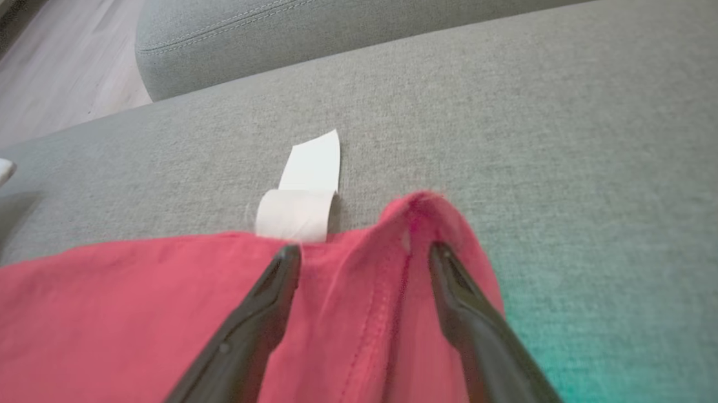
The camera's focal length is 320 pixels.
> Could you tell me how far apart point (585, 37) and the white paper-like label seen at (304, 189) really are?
6.0 inches
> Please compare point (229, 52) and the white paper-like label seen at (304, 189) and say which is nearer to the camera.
the white paper-like label seen at (304, 189)
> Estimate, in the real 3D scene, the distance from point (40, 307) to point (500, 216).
7.5 inches
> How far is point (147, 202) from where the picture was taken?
6.3 inches
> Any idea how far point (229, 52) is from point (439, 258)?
13.3 inches
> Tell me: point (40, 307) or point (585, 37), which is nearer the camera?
point (40, 307)
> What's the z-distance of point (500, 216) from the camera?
4.2 inches
